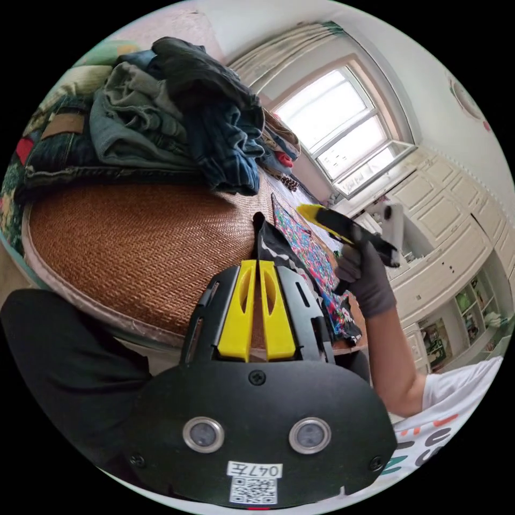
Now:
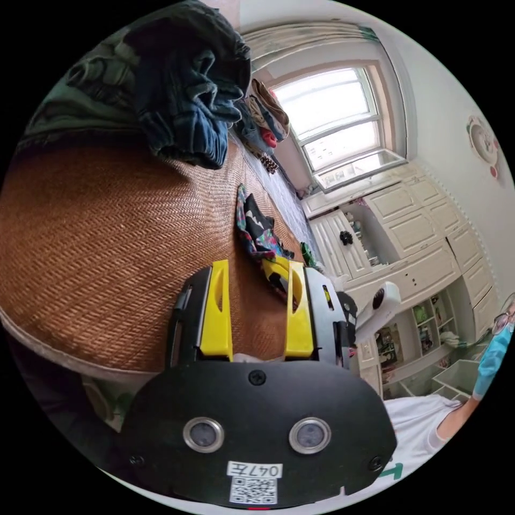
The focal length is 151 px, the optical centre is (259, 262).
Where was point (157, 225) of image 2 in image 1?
[226, 237]
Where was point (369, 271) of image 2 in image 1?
[407, 268]
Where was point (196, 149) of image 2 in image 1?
[242, 182]
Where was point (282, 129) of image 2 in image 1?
[294, 148]
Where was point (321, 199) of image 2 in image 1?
[345, 206]
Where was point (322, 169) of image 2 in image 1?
[340, 176]
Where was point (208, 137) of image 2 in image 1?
[248, 172]
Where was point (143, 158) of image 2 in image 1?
[202, 192]
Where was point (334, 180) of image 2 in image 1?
[354, 184]
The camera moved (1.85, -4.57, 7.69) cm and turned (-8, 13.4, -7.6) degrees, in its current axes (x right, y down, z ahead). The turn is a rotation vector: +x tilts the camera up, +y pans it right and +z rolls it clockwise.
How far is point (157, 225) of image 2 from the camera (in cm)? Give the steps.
Same point in image 1: (226, 237)
Lens distortion: too large to triangulate
Depth ≈ 17.2 cm
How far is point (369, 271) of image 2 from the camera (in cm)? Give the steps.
Same point in image 1: (407, 268)
Lens distortion: too large to triangulate
Depth ≈ 205.6 cm
